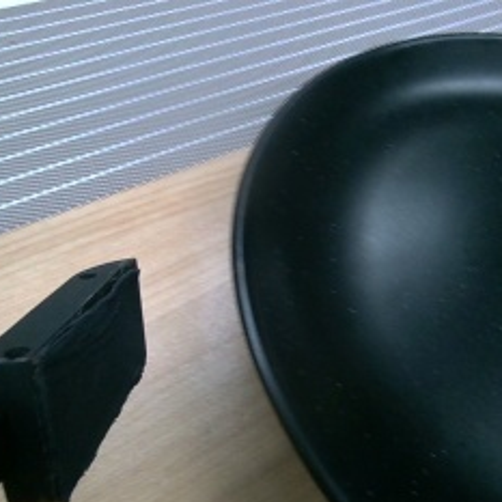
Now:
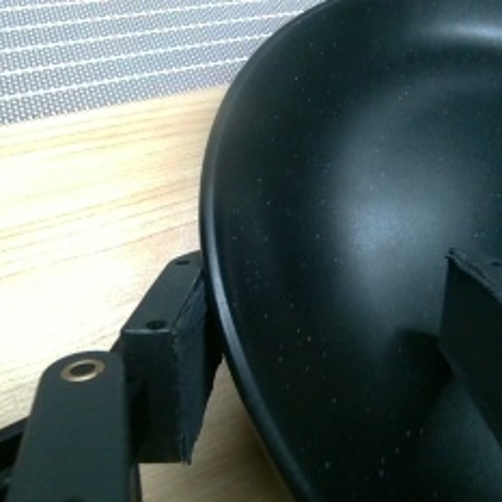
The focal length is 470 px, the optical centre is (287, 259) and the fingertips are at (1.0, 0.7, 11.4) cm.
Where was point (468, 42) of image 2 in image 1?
[441, 93]
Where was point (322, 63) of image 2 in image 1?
[315, 134]
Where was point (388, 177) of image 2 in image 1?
[381, 228]
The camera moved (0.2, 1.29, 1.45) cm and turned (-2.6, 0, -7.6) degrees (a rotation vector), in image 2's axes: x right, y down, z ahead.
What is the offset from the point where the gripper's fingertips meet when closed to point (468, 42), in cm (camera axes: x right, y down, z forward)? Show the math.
Same point in image 1: (441, 93)
Lens distortion: small
With the camera's turn undone = (441, 93) rotated by (2.6, 0, 7.6) degrees = (466, 91)
Parallax in y = 91 - 42 = 49 px
Pixels from centre = 91 - 259 = -168 px
Depth = (focal length * move down - pixels from centre * move ahead) / parallax = (470 * 1.29 - (-168) * 1.45) / 49 = (606.3 - (-243.6)) / 49 = 849.9 / 49 = 17.3 cm
Right of the camera = (x - centre x) * depth / focal length = (468 - 287) * 17.3 / 470 = 6.7 cm
Down from the camera = (y - centre y) * depth / focal length = (42 - 259) * 17.3 / 470 = -8.0 cm
Offset = (right, down, depth) - fingertips = (6.7, -8.0, 17.3) - (1.0, 0.7, 11.4) = (5.7, -8.7, 5.9) cm
Between the fingers? no
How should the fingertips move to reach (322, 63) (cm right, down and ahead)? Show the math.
Same point in image 1: (315, 134)
Lens distortion: small
With the camera's turn undone = (315, 134) rotated by (2.6, 0, 7.6) degrees = (333, 116)
Parallax in y = 116 - 63 = 53 px
Pixels from centre = 116 - 259 = -143 px
Depth = (focal length * move down - pixels from centre * move ahead) / parallax = (470 * 1.29 - (-143) * 1.45) / 53 = (606.3 - (-207.35)) / 53 = 813.65 / 53 = 15.4 cm
Right of the camera = (x - centre x) * depth / focal length = (322 - 287) * 15.4 / 470 = 1.1 cm
Down from the camera = (y - centre y) * depth / focal length = (63 - 259) * 15.4 / 470 = -6.4 cm
Offset = (right, down, depth) - fingertips = (1.1, -6.4, 15.4) - (1.0, 0.7, 11.4) = (0.1, -7.1, 4.0) cm
Between the fingers? no
